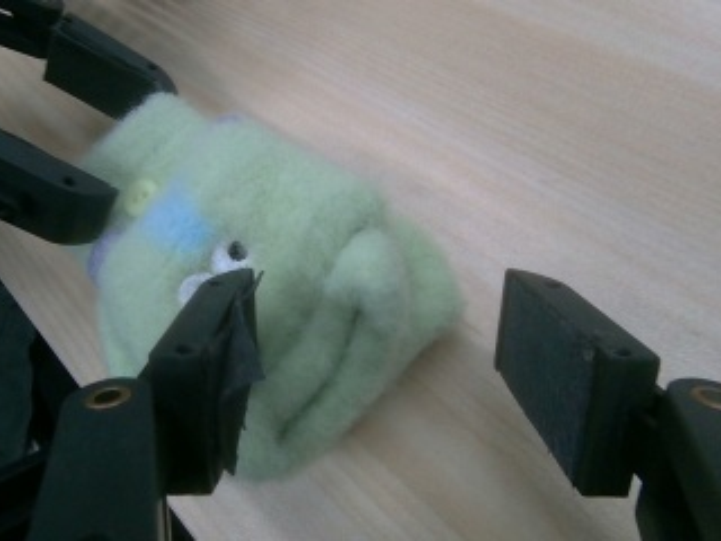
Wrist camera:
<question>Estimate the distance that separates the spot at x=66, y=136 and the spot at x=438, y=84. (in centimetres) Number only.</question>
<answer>16.1</answer>
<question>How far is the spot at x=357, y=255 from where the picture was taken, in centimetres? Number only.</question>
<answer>11.3</answer>
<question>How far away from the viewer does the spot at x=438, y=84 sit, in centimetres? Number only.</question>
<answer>16.7</answer>
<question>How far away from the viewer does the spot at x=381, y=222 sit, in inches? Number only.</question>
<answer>4.6</answer>
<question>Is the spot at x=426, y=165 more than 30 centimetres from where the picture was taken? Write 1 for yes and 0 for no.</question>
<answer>0</answer>
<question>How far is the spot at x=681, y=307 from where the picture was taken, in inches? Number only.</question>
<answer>5.0</answer>
